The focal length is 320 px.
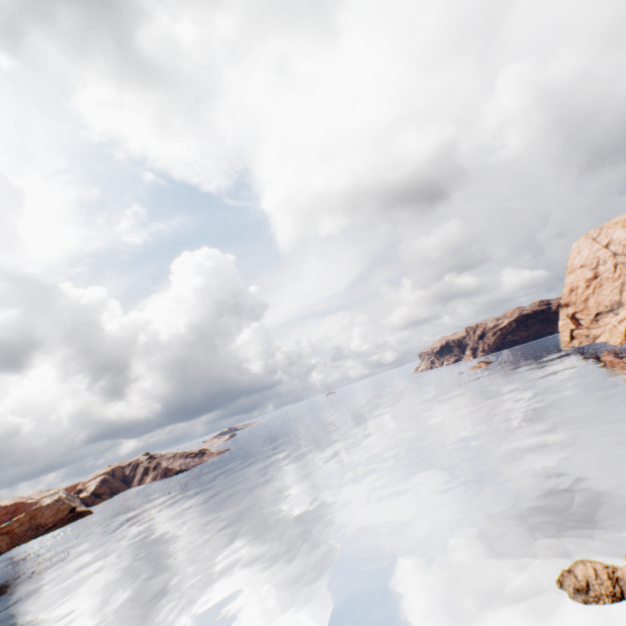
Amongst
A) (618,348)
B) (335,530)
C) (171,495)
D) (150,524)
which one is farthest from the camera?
(171,495)

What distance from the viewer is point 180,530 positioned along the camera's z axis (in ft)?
146

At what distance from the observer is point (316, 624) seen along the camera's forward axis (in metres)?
17.7

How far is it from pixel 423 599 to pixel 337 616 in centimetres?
488

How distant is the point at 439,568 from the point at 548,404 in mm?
33710

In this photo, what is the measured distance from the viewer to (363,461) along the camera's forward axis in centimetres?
4644

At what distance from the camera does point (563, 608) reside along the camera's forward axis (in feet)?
44.6

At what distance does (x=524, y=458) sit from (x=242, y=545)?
28084mm

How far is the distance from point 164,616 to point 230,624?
7426 millimetres

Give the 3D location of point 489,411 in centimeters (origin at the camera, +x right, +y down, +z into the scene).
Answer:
(2713, 1527, 4953)

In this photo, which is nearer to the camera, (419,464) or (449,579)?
(449,579)

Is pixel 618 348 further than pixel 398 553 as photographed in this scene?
Yes

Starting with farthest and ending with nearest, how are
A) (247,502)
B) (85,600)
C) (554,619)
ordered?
(247,502), (85,600), (554,619)

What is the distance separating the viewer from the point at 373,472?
3989 cm

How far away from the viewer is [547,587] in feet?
49.0

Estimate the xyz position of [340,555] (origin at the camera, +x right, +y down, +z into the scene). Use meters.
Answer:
(2.02, 18.11, 23.84)

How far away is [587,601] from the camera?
1349cm

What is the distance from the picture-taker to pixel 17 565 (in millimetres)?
58380

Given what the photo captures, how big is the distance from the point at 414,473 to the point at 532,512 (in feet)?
49.1

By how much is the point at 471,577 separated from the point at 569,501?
355 inches

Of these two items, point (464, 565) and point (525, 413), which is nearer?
point (464, 565)

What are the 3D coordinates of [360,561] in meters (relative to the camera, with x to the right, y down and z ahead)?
(3.27, 17.26, 22.16)

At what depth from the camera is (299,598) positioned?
2048 centimetres
